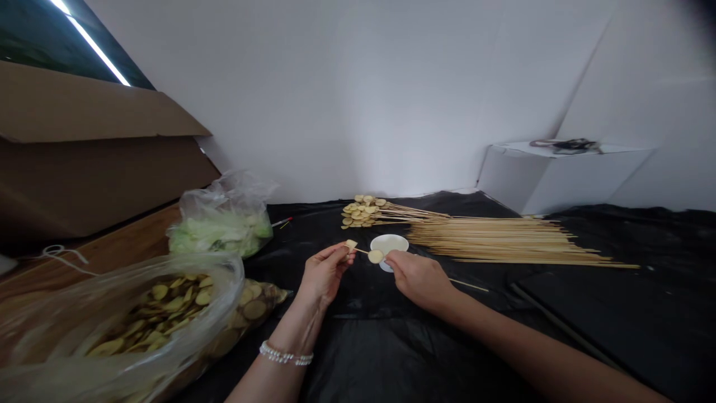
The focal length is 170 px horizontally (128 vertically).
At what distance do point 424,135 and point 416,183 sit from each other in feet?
0.775

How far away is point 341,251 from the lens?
0.309 m

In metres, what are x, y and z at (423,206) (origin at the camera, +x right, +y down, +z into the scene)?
(0.203, 0.010, 0.600)

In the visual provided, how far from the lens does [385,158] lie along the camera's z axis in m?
0.690

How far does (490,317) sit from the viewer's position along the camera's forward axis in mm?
212

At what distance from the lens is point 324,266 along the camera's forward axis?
27.0cm

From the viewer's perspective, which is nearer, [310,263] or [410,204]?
[310,263]

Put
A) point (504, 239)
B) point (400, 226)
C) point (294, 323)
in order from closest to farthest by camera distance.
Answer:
point (294, 323) → point (504, 239) → point (400, 226)

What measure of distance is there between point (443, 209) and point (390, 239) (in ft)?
0.940

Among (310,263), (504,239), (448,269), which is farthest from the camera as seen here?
(504,239)

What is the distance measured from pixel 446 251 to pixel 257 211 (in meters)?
0.477

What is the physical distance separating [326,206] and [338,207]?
0.158 ft

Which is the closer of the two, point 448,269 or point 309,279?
point 309,279

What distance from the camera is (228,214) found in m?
0.413

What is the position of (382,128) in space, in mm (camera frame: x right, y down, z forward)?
(68, -376, 661)

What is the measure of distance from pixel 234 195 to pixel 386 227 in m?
0.408

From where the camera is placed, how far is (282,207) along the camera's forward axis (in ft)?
2.385

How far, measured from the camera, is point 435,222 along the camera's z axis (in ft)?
1.618

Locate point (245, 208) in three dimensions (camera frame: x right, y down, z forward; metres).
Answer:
(-0.291, 0.015, 0.427)

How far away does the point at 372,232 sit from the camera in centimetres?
50.2

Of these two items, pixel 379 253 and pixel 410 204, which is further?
pixel 410 204

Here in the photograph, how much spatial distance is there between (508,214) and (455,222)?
0.567ft

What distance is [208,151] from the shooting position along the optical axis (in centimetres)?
56.1
